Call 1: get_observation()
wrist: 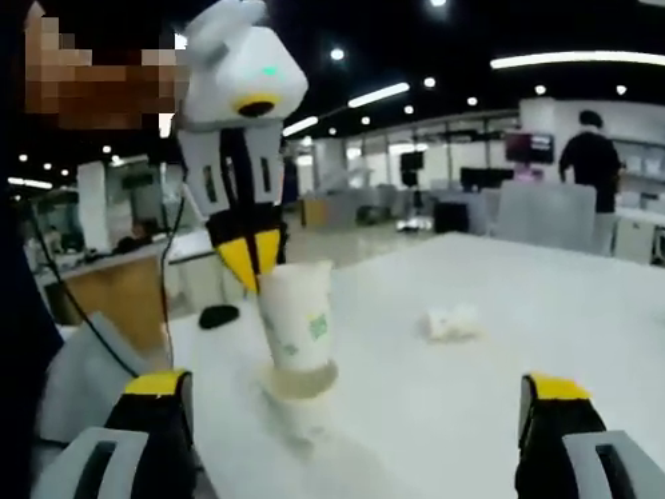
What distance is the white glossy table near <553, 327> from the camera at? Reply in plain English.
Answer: Close to 39.0 centimetres.
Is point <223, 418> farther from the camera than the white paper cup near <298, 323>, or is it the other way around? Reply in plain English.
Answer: The farther one is point <223, 418>.
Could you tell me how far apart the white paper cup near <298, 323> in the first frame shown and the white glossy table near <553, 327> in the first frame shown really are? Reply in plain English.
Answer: About 47.6 centimetres, straight-line.
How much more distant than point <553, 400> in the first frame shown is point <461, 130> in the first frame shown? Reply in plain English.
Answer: My estimate is 525.2 centimetres.
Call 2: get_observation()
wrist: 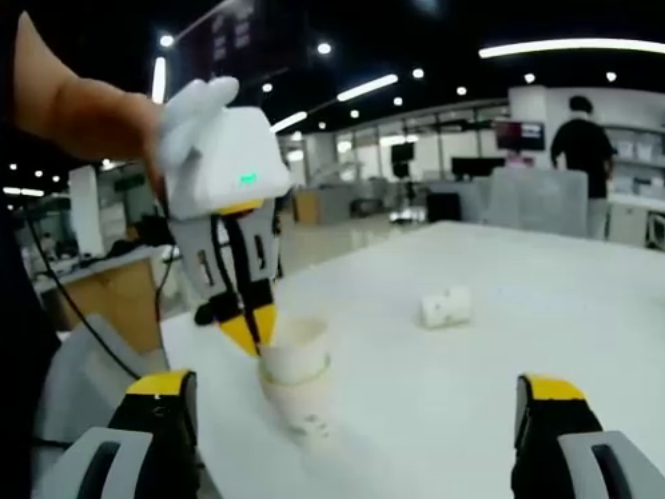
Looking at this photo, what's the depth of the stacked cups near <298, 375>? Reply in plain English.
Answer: Approximately 21.8 centimetres.
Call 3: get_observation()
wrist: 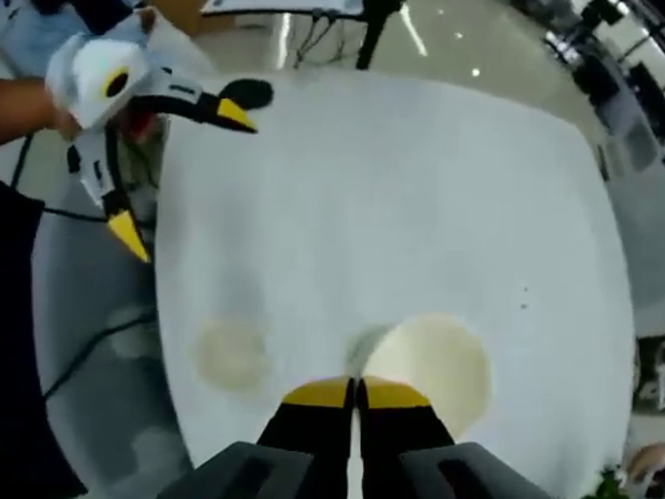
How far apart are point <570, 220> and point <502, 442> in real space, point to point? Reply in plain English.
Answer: I get 53.0 centimetres.
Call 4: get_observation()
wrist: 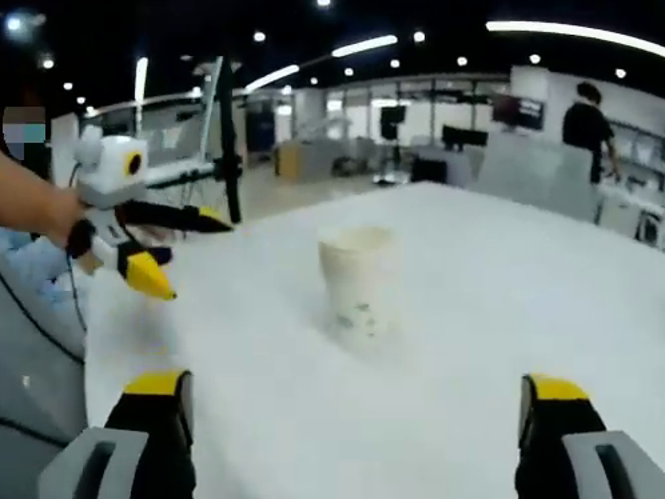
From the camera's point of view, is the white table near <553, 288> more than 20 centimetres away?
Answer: Yes.
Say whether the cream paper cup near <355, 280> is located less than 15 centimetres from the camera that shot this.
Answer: No.
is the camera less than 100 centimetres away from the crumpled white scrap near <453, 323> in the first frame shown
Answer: Yes.
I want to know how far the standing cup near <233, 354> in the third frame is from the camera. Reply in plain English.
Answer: The camera is 33.5 centimetres from the standing cup near <233, 354> in the third frame.
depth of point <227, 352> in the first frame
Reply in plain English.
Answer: 46.0 centimetres.
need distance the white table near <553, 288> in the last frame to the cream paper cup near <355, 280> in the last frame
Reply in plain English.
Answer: Close to 34.3 centimetres.
